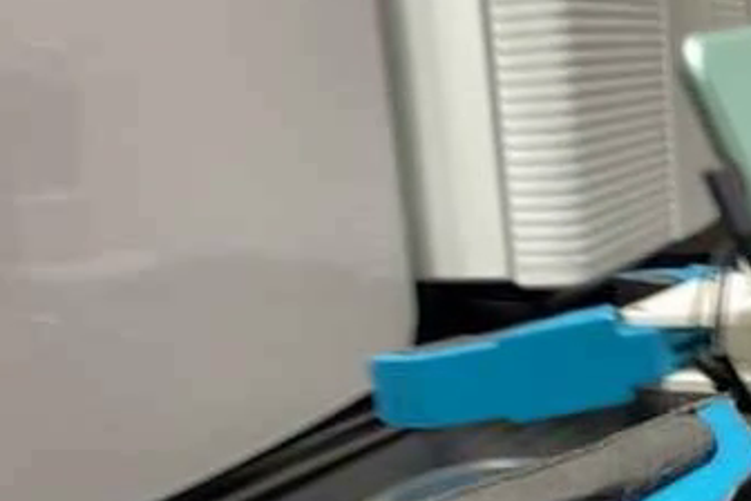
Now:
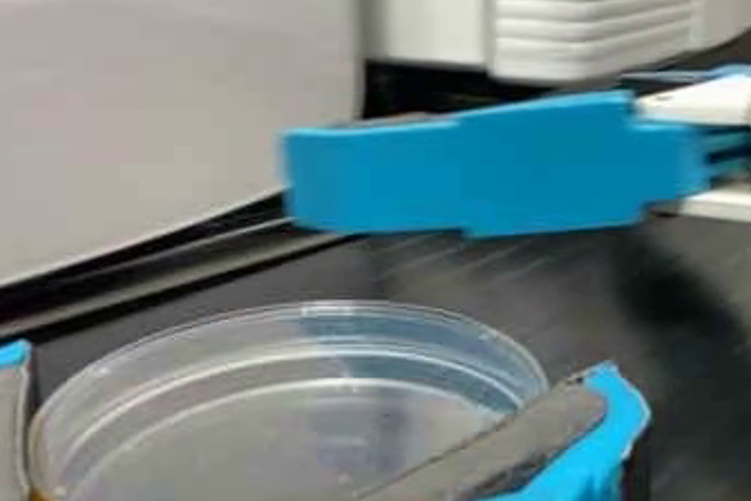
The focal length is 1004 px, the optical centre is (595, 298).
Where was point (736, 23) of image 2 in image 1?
[713, 210]
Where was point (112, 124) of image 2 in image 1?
[242, 361]
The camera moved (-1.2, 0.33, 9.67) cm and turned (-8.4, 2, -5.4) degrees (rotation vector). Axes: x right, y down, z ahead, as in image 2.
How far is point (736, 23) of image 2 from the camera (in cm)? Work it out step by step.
Match in image 1: (713, 210)
Lens distortion: small
Corrected for the turn = (713, 210) rotated by (8.4, -2, 5.4) degrees = (695, 70)
Disparity in y = 70 - 23 = 47 px
Pixels from centre = 70 - 298 = -228 px
Depth = (focal length · move down - pixels from centre · move ahead) / disparity = (1004 · 0.33 - (-228) · 9.67) / 47 = (331.32 - (-2204.76)) / 47 = 2536.08 / 47 = 54.0 cm
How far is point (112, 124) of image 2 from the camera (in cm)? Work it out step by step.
Match in image 1: (242, 361)
Lens distortion: small
Corrected for the turn = (242, 361) rotated by (8.4, -2, 5.4) degrees = (203, 178)
Disparity in x = 203 - 112 = 91 px
Pixels from centre = 203 - 595 = -392 px
Depth = (focal length · move right - pixels from centre · move ahead) / disparity = (1004 · (-1.2) - (-392) · 9.67) / 91 = (-1204.8 - (-3790.64)) / 91 = 2585.84 / 91 = 28.4 cm
